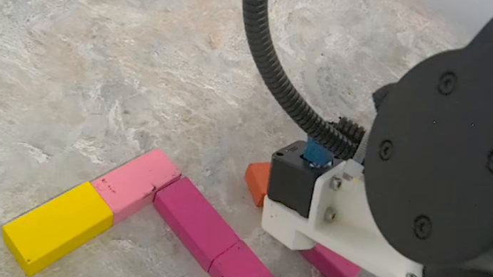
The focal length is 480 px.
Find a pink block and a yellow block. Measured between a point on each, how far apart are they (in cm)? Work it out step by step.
Pink block: at (131, 184), depth ≈ 31.9 cm
Yellow block: at (74, 216), depth ≈ 29.2 cm
Offset in the image plane ≈ 3.4 cm
Depth offset = 31.9 − 29.2 = 2.7 cm
Total distance = √(offset in the image plane² + depth offset²) = √(3.4² + 2.7²) = 4.3 cm
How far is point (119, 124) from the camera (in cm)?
37.1
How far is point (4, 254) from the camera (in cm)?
28.2
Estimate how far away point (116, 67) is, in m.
0.411
